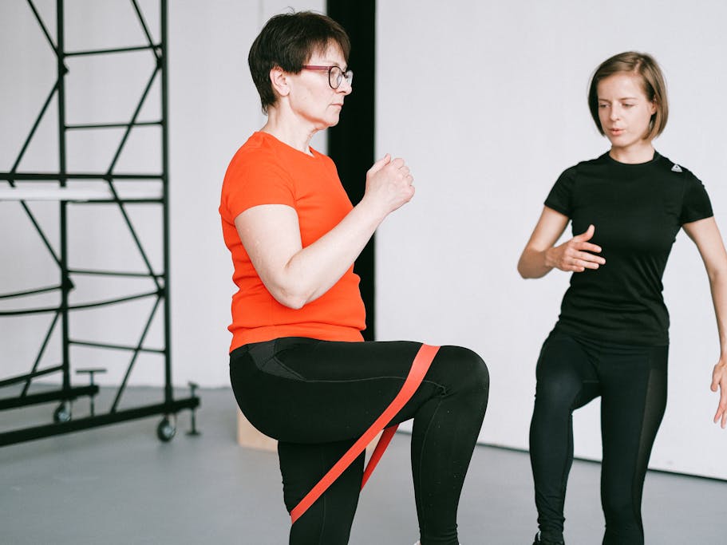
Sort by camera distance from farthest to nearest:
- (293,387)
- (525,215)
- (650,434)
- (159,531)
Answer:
1. (525,215)
2. (159,531)
3. (650,434)
4. (293,387)

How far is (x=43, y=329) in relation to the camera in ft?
18.4

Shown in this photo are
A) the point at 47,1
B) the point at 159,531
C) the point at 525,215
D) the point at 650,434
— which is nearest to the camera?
the point at 650,434

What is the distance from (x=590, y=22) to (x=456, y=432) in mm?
2712

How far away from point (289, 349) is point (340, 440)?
0.90 ft

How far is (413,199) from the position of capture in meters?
4.24

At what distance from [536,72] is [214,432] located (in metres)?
2.43

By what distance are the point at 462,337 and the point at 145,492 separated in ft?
5.47

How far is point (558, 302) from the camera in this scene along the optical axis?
3866 mm

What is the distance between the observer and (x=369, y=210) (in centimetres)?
157

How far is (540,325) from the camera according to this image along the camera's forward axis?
3921mm

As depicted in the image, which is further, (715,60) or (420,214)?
(420,214)

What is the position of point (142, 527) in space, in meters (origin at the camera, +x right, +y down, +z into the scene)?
(-0.79, 0.91, 2.97)

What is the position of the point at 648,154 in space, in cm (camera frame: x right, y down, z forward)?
(82, -34, 240)

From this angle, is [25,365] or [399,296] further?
[25,365]

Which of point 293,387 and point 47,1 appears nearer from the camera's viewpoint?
point 293,387

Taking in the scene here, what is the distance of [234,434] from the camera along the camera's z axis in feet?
14.2

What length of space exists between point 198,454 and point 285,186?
263 cm

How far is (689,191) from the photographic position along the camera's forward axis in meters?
2.33

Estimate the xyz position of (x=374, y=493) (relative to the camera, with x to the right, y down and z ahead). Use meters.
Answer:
(0.05, 0.89, 3.35)

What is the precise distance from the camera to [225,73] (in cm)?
545

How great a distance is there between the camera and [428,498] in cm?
158

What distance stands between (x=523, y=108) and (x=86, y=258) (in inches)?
125
